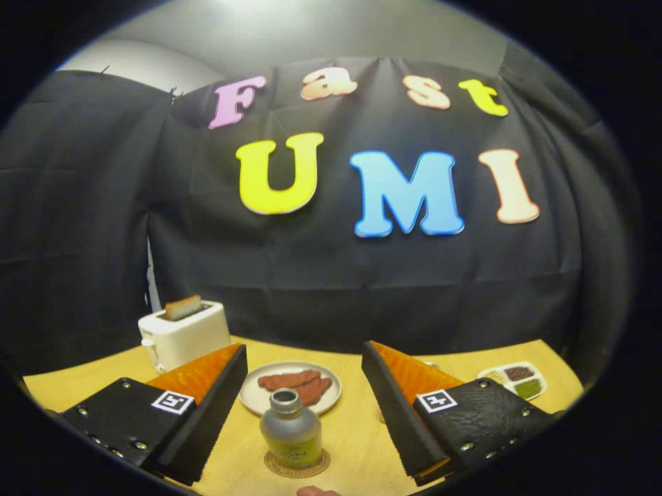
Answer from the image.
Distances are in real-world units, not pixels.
* **Distance (pixel <376, 111>, pixel <341, 273>):** 62.2cm.
* **pixel <341, 273> camera range:** 65.0cm.
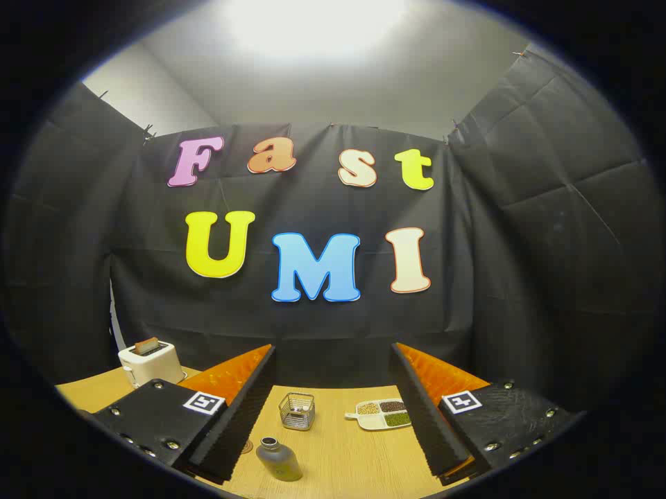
* **Distance (pixel <359, 262>, pixel <174, 342>):** 88.3cm.
* **the white divided dish at pixel <382, 414> camera range:** 44.7cm.
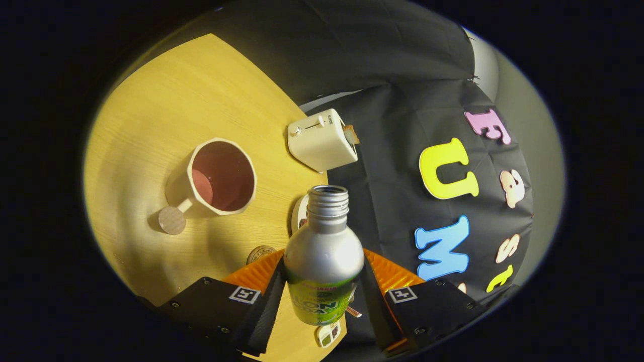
* **Distance (the bottle at pixel <324, 261>, the cup at pixel <221, 176>):** 16.7cm.
* **pixel <435, 249> camera range:** 55.7cm.
